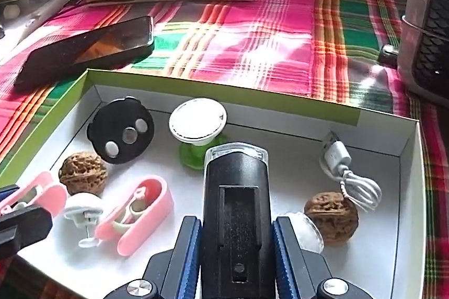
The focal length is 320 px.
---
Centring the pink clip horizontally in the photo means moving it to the right.
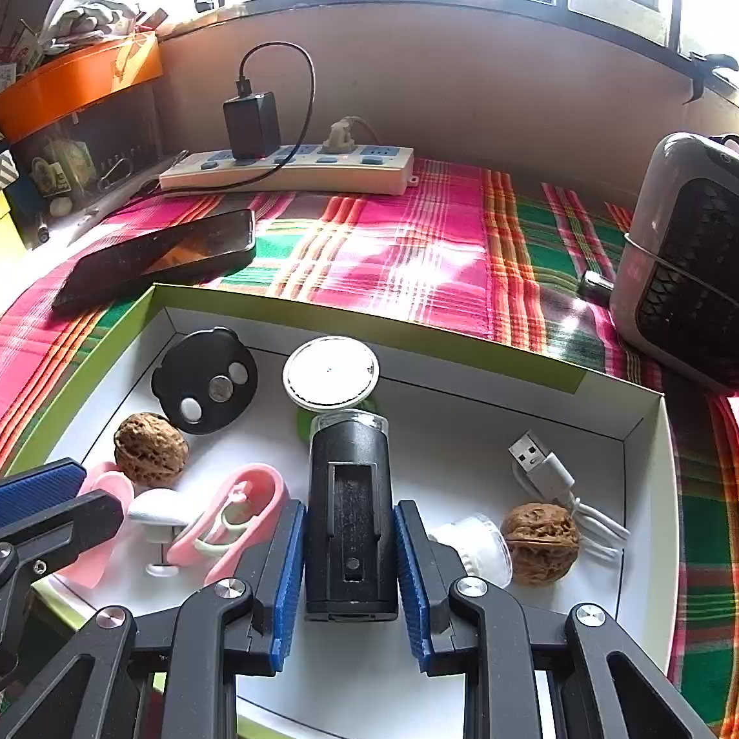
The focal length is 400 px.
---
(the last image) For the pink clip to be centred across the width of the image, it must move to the right.
